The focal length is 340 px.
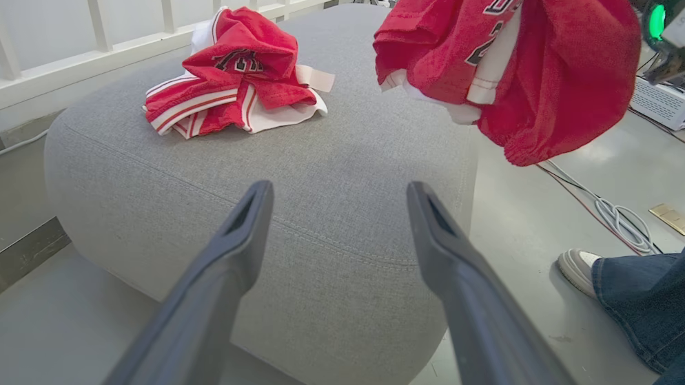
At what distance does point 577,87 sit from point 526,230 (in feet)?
2.544

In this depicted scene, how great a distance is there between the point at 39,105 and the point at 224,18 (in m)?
0.734

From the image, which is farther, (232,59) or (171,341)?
(232,59)

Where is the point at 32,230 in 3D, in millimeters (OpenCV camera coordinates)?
(-523, 65, 530)

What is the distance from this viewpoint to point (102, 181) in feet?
1.199

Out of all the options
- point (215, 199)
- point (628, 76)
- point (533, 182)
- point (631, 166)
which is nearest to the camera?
point (628, 76)

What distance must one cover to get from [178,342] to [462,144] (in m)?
0.457

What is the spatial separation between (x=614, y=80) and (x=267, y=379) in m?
0.543

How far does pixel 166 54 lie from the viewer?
0.871 metres

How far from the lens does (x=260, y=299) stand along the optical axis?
35.3 centimetres

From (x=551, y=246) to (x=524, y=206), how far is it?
0.150m

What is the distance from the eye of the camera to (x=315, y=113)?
428 millimetres

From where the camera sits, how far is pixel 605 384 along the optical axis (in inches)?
24.08

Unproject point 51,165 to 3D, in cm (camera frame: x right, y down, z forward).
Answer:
(-36.8, -3.3, 39.7)

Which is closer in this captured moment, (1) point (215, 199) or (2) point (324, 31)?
(1) point (215, 199)

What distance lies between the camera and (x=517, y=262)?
80.6 cm

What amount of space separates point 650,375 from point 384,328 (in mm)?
656

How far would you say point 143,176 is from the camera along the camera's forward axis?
352mm

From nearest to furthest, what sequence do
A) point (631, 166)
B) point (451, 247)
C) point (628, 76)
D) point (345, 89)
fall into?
point (451, 247) → point (628, 76) → point (345, 89) → point (631, 166)

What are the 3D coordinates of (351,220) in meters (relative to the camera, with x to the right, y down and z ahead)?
(0.009, 0.026, 0.332)

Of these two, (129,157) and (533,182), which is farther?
(533,182)

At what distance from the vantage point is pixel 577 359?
63.8 cm

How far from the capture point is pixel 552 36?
21.2 centimetres
